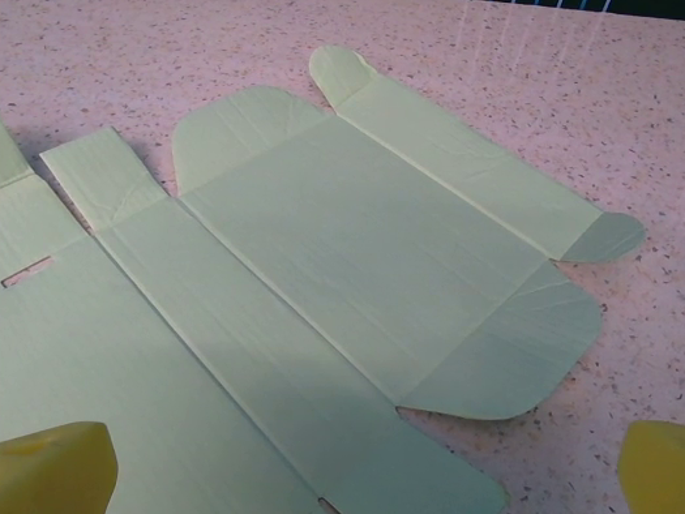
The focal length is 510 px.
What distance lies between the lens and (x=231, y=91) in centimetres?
29.7

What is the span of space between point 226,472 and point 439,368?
0.082 m

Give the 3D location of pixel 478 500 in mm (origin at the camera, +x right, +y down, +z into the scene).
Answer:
(43, 76, 158)

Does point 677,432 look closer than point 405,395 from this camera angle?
Yes

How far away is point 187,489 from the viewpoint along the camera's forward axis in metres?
0.159

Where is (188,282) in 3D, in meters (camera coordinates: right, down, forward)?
(-0.062, 0.010, 0.210)

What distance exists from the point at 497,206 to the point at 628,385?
0.098 m

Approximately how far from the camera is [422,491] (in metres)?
0.160

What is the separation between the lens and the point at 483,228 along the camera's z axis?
234mm

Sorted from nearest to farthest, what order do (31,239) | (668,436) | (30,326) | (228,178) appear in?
(668,436) → (30,326) → (31,239) → (228,178)

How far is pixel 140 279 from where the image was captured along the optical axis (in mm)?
209

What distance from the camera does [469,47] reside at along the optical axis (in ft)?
1.113

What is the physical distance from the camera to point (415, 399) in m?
0.180

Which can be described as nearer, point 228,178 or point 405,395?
point 405,395

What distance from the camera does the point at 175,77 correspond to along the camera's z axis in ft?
0.997

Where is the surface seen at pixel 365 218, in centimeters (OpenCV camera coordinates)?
(1.1, -1.8, 23.6)

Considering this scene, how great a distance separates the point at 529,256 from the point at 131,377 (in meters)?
0.169

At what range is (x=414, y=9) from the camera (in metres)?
0.372

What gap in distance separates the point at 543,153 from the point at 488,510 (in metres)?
0.188

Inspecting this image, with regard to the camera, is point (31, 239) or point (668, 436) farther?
point (31, 239)

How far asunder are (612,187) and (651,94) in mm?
104

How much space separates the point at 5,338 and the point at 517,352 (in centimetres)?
19.1

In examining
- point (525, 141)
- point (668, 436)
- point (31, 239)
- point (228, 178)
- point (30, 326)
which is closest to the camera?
point (668, 436)
